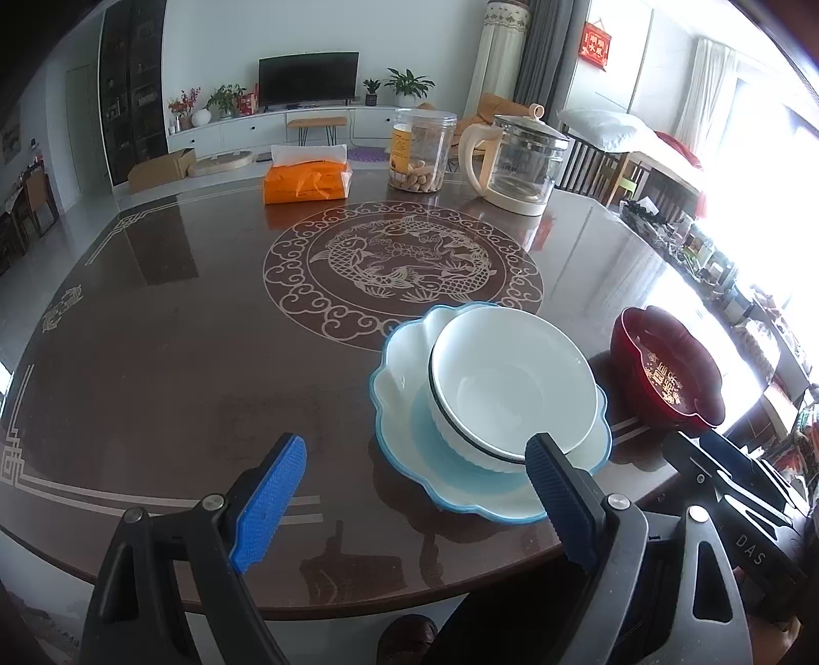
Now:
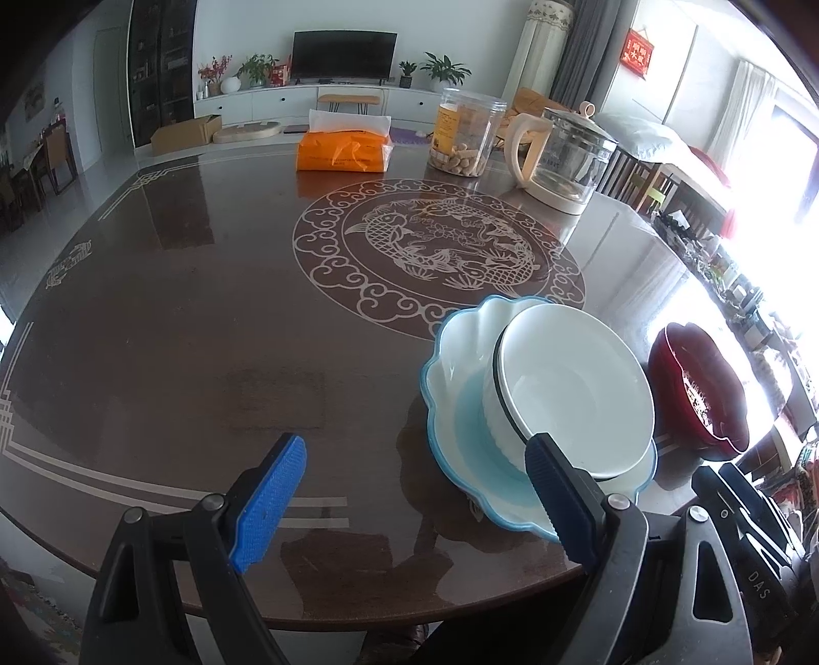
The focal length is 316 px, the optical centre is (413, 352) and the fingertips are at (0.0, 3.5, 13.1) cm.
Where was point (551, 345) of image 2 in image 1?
[490, 344]
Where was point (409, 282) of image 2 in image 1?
[368, 301]
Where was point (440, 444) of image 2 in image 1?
[390, 445]
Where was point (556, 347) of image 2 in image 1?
[496, 345]
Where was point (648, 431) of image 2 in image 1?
[591, 414]
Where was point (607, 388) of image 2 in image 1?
[551, 378]
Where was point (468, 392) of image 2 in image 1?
[422, 397]
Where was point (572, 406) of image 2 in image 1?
[517, 398]
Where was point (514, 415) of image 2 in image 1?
[449, 413]
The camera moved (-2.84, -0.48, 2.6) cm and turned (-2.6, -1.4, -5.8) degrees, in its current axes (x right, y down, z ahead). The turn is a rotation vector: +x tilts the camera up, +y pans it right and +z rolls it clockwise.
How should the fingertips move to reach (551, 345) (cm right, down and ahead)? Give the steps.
Same point in image 1: (490, 344)
Lens distortion: too large to triangulate
Estimated depth ≈ 19.3 cm
Right of the camera ≈ 9.0 cm
Down from the camera ≈ -0.5 cm
From the fingertips = (right, down, depth) - fingertips = (9.0, -0.5, 19.3) - (0.0, 3.5, 13.1) = (9.0, -4.0, 6.2) cm
Would the fingertips close on that exact spot? no
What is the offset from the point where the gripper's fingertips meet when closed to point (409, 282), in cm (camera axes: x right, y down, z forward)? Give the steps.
Same point in image 1: (368, 301)
Lens distortion: small
Without the rotation = (368, 301) rotated by (2.6, 1.4, 5.8) degrees = (382, 282)
Disparity in x = 382 - 409 = -27 px
Pixels from centre = 382 - 413 = -31 px
Depth = (focal length · move right - pixels from centre · move ahead) / disparity = (316 · (-2.84) - (-31) · 2.6) / (-27) = (-897.44 - (-80.6)) / (-27) = -816.84 / (-27) = 30.3 cm
Right of the camera ≈ -0.5 cm
Down from the camera ≈ -6.8 cm
From the fingertips = (right, down, depth) - fingertips = (-0.5, -6.8, 30.3) - (0.0, 3.5, 13.1) = (-0.5, -10.3, 17.2) cm
Would the fingertips close on that exact spot? no
